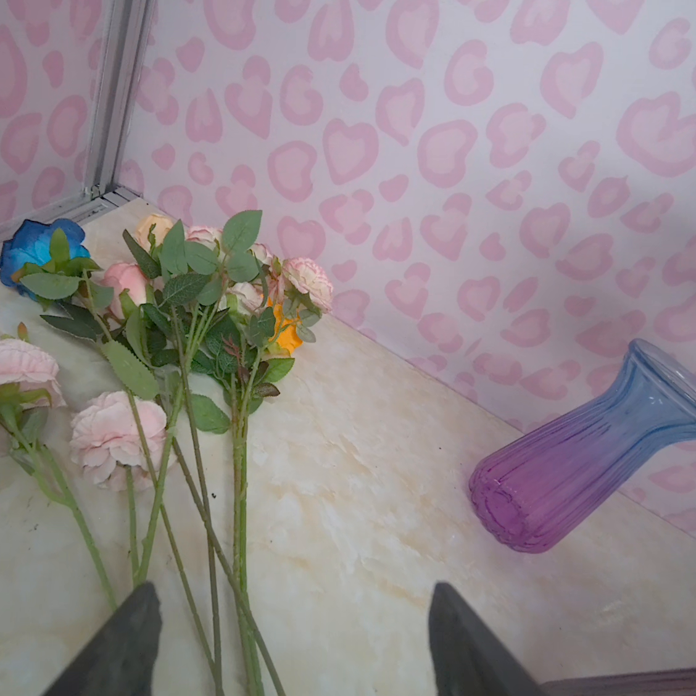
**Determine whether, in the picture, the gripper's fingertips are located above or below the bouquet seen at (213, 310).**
below

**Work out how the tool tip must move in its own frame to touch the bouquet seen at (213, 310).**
left by 0.072m, down by 0.049m, forward by 0.338m

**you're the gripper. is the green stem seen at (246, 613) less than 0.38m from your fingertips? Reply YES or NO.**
YES

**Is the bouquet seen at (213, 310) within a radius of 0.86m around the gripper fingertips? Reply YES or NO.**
YES

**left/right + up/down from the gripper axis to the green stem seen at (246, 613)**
left by 0.026m, down by 0.157m

